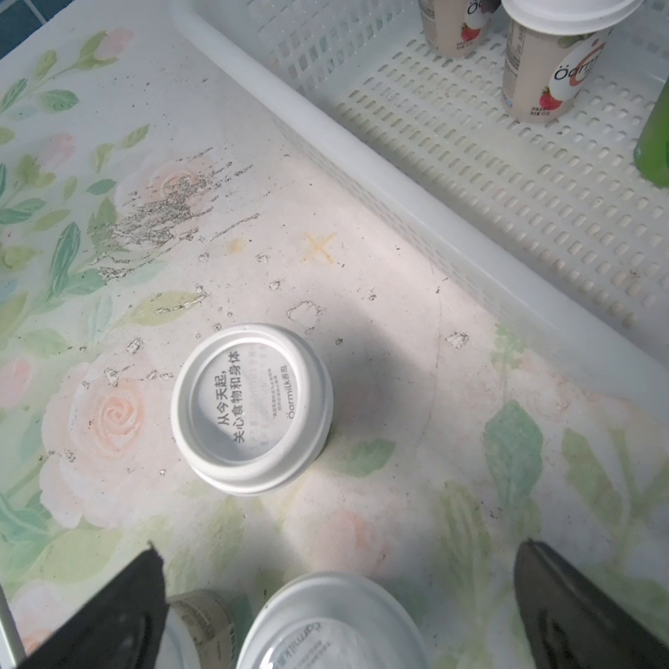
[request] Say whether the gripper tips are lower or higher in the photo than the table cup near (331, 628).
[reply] higher
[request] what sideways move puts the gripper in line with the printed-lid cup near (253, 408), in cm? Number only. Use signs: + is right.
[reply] -3.6
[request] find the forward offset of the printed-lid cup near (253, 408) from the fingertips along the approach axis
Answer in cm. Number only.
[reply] 7.4
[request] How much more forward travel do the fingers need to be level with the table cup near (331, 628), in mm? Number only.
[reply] 13
